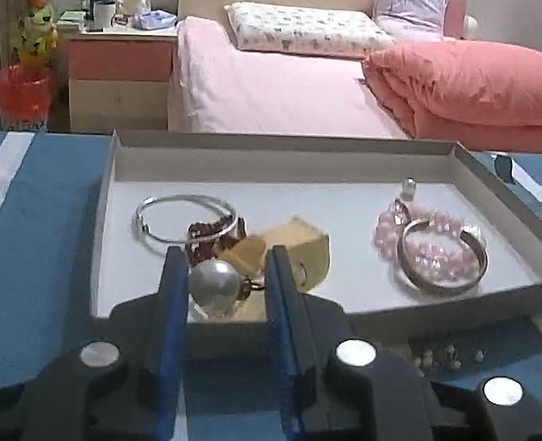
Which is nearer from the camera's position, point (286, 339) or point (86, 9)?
point (286, 339)

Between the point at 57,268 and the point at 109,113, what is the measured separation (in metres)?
1.800

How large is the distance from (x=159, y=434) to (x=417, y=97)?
1.351m

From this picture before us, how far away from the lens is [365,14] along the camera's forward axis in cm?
216.7

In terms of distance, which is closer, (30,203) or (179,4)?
(30,203)

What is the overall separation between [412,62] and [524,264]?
1101mm

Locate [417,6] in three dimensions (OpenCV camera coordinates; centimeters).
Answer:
(72.2, -98.7, 208.6)

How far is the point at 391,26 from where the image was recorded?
202.4 centimetres

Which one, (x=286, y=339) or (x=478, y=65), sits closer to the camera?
(x=286, y=339)

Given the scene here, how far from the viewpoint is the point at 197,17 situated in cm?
202.4

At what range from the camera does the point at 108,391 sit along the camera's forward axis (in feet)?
0.248

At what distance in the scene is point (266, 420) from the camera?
0.727 ft

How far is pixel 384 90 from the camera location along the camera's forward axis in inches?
59.64

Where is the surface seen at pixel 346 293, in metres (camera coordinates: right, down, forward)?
(0.048, 0.047, 0.305)

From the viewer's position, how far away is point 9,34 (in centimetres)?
184.6

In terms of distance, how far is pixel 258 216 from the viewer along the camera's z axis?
1.191 ft

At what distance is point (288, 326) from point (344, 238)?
26.4 centimetres

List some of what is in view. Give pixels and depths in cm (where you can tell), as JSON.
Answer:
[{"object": "grey tray", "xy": [526, 240], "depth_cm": 36.0}, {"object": "silver bangle", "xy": [181, 217]}, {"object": "pink bed", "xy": [284, 94], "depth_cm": 143.7}, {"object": "gold fitting", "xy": [253, 284]}, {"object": "pink bead bracelet", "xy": [434, 245]}, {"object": "nightstand", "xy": [118, 70], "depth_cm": 183.5}]
